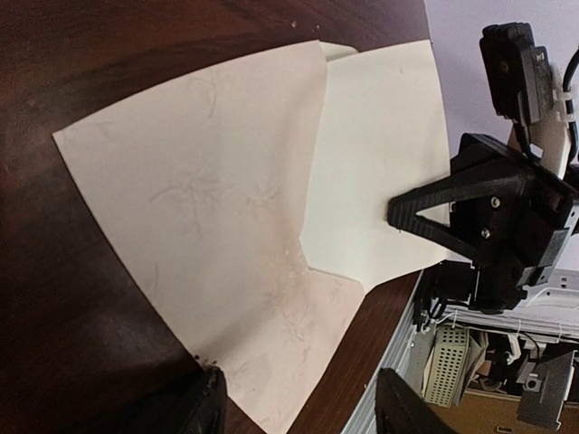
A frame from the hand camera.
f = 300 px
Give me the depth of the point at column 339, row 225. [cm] I'd estimate 15.5 cm.
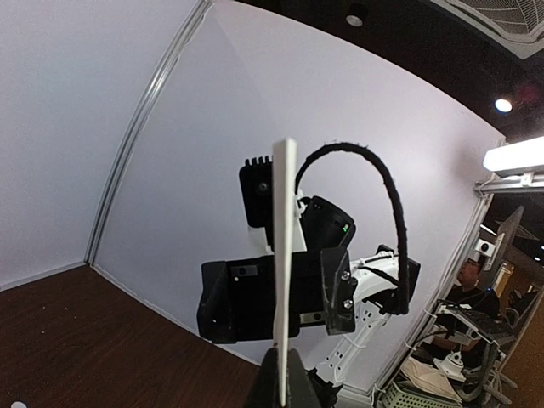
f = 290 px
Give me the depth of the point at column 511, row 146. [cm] I'd estimate 51.0 cm.
